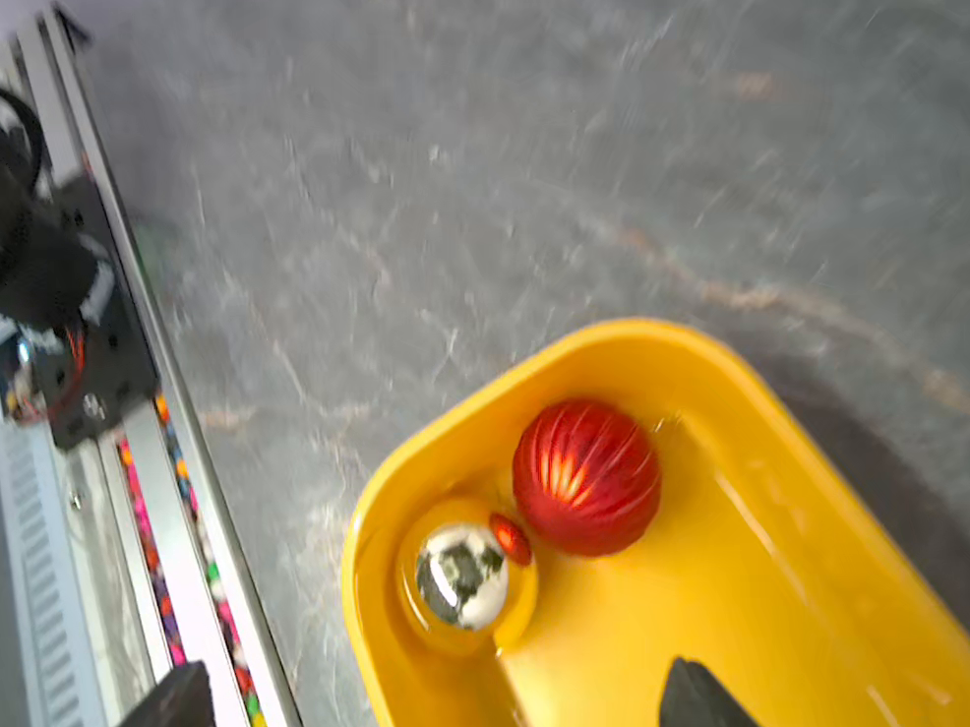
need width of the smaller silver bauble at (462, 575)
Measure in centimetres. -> 3.6 centimetres
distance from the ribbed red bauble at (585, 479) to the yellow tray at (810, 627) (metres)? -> 0.099 metres
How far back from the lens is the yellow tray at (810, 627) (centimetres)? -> 24.7 centimetres
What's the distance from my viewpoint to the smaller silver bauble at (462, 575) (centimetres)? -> 24.9 centimetres
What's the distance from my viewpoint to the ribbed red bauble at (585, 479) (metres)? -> 0.243 metres
